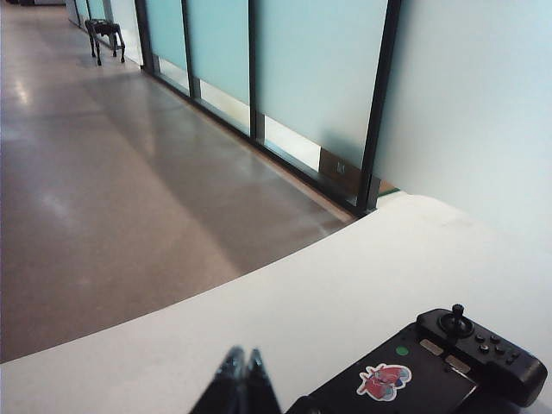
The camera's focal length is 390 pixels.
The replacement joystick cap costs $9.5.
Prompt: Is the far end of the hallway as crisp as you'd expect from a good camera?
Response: No, the far end looks rather soft and low in detail.

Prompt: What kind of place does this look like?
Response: An indoor hallway with frosted glass panels

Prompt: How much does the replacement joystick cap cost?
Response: $9.5

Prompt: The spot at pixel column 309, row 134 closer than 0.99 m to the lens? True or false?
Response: false

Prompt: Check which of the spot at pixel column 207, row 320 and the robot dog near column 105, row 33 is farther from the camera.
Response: robot dog near column 105, row 33

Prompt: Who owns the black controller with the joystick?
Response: The photo doesn't show who owns it, so I can't tell.

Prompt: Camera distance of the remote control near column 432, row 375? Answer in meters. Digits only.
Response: 0.33

